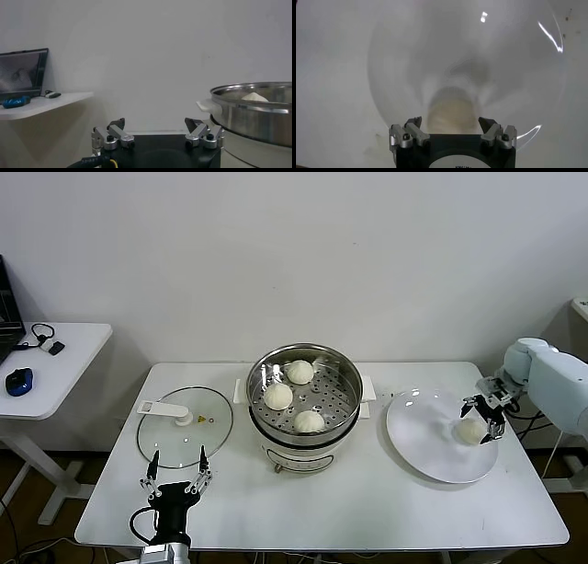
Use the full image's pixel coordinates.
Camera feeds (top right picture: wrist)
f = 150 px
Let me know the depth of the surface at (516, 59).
259 mm
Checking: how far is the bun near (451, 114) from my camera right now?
259 mm
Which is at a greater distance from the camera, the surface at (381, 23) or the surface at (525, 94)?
the surface at (525, 94)
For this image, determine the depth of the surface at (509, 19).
250 mm
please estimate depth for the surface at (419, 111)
256 mm
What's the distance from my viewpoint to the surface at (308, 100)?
250 mm
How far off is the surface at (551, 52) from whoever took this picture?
253 mm
